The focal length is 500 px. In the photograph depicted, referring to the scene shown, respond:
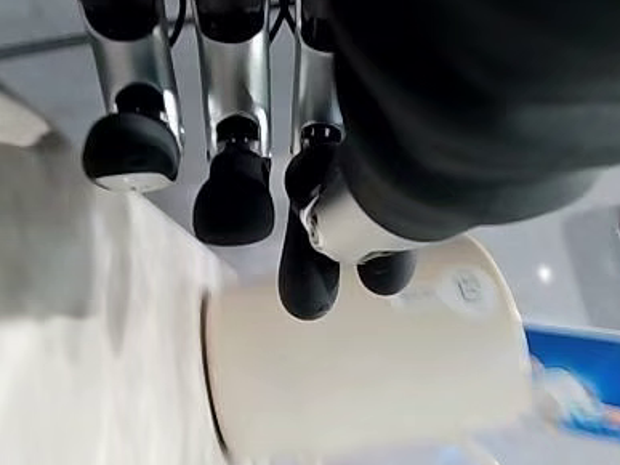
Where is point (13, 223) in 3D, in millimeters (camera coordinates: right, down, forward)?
(-54, -2, 92)

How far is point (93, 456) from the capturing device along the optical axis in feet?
0.35

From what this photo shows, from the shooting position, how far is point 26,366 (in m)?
0.09

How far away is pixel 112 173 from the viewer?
0.399 ft

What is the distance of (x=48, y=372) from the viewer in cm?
9.5

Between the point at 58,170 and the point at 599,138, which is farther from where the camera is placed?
the point at 58,170

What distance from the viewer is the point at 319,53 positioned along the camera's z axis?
125 mm

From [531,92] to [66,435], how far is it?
100mm

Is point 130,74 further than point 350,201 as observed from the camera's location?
Yes

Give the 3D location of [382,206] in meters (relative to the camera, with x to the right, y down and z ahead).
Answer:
(0.012, -0.004, 0.083)

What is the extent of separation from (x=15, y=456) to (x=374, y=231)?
2.84 inches

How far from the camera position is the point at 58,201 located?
110 mm

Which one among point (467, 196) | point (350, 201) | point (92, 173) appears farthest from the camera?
point (92, 173)

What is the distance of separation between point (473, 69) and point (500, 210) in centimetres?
2.6

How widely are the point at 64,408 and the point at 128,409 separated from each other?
32 millimetres

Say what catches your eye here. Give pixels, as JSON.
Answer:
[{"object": "white cup", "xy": [364, 377]}]

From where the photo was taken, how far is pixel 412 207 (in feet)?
0.26

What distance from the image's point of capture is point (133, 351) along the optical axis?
5.40 inches
